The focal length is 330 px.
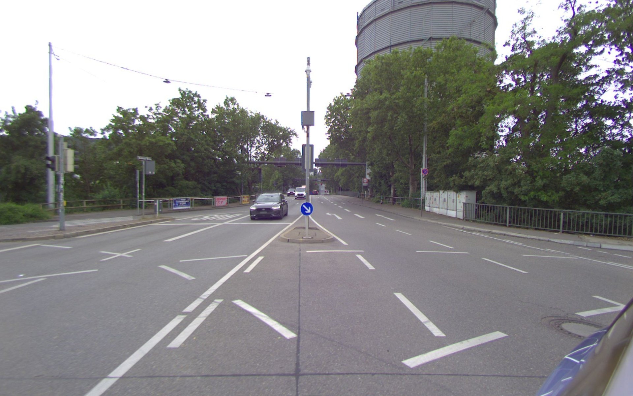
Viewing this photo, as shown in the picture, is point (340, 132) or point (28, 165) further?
point (340, 132)

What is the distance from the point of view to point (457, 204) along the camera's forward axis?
794 inches

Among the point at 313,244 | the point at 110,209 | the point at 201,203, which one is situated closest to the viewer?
the point at 313,244

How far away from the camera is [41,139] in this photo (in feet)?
76.1

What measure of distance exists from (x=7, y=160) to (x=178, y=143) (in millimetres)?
15578

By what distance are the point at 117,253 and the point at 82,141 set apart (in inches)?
1141

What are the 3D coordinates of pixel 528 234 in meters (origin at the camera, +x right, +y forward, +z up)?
(8.66, 13.13, -1.57)

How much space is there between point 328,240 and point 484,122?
14.9 meters

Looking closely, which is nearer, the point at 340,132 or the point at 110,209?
the point at 110,209

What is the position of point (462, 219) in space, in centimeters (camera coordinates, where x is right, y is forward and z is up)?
(822, 1786, -132)

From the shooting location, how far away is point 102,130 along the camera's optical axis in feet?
89.4

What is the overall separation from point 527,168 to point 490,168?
71.8 inches

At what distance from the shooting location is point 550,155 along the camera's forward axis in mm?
15490

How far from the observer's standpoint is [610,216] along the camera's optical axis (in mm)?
13865

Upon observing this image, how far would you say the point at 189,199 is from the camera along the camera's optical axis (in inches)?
1141

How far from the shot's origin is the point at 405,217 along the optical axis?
19790 millimetres

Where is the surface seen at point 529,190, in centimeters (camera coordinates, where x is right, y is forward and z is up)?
(1023, 1541, 15)

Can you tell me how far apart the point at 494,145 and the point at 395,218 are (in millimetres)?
7095

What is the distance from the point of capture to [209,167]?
135ft

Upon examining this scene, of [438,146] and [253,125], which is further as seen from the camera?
[253,125]

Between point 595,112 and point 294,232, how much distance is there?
21252 millimetres

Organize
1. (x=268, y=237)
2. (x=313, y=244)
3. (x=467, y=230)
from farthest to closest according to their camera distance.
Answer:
1. (x=467, y=230)
2. (x=268, y=237)
3. (x=313, y=244)

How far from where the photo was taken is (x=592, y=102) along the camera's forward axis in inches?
702
